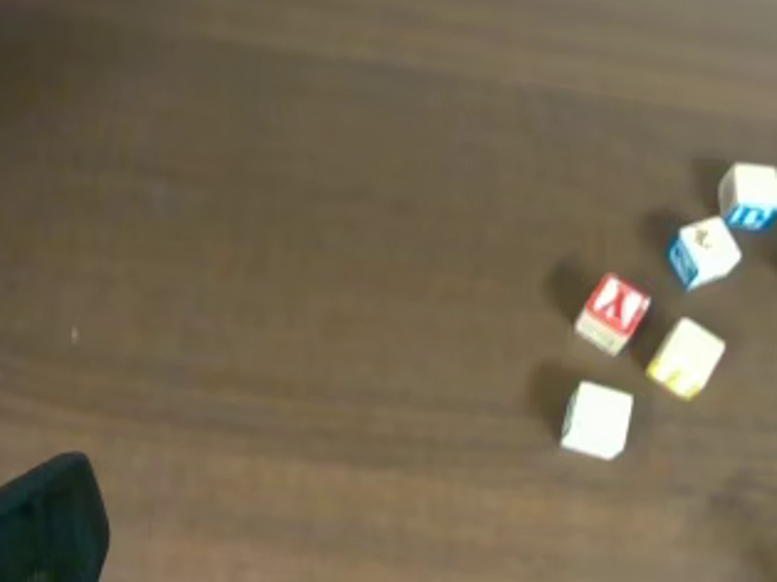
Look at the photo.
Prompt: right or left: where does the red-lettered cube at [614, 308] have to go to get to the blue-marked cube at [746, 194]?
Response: Right.

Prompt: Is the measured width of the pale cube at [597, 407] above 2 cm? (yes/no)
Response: Yes.

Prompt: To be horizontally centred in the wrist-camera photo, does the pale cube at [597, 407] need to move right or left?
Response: Left.

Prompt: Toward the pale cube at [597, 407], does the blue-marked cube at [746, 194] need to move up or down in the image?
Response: Down.

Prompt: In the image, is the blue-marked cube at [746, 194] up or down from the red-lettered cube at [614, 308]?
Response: Up.

